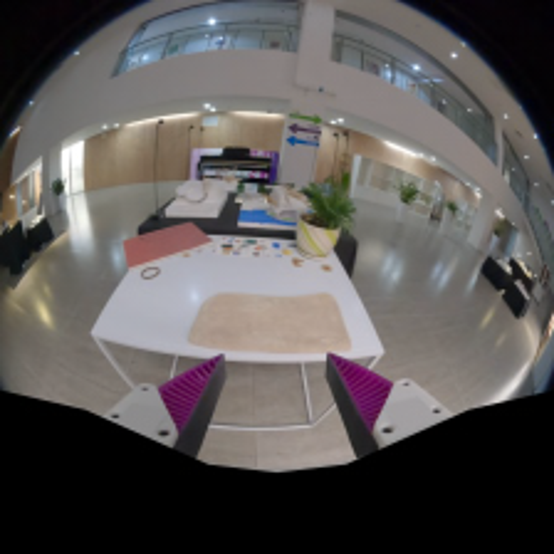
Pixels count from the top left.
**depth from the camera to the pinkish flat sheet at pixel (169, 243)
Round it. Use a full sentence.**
From the lens, the pinkish flat sheet at pixel (169, 243) is about 32 inches away.

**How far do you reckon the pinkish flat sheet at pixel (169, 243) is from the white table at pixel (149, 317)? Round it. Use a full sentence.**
In the real scene, the pinkish flat sheet at pixel (169, 243) and the white table at pixel (149, 317) are separated by 16 inches, point to point.

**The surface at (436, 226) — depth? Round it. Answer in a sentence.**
The distance between the camera and the surface at (436, 226) comes out to 218 inches.

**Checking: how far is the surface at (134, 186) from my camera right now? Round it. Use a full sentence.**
The z-distance from the camera to the surface at (134, 186) is 196 inches.

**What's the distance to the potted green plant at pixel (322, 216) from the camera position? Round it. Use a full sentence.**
The distance between the camera and the potted green plant at pixel (322, 216) comes out to 30 inches.

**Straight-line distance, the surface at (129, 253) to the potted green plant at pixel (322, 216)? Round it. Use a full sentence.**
The surface at (129, 253) and the potted green plant at pixel (322, 216) sit about 31 inches from each other.

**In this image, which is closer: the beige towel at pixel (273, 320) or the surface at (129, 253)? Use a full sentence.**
Checking the beige towel at pixel (273, 320) against the surface at (129, 253), the one with less depth is the beige towel at pixel (273, 320).

